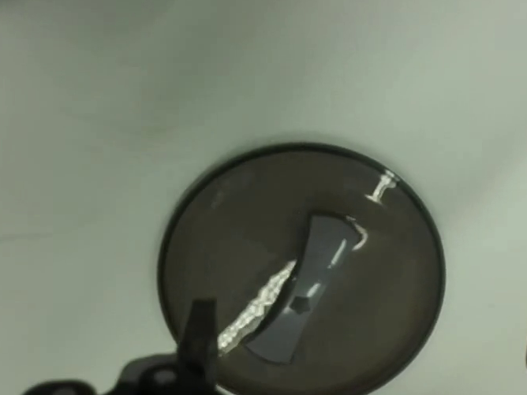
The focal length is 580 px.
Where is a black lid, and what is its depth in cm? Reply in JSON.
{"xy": [302, 240], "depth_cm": 22.6}
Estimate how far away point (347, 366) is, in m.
0.24
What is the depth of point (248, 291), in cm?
23.4
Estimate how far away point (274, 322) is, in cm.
23.2
